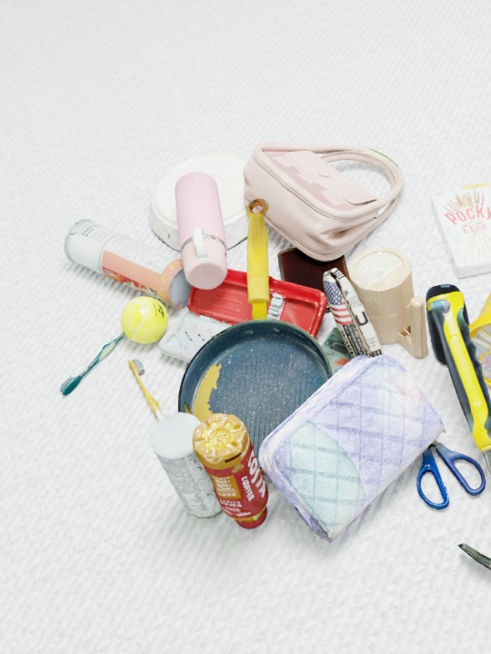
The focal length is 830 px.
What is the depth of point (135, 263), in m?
1.194
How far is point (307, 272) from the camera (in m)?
1.168
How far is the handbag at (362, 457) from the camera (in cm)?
93.5
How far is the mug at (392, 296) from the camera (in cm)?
106.7
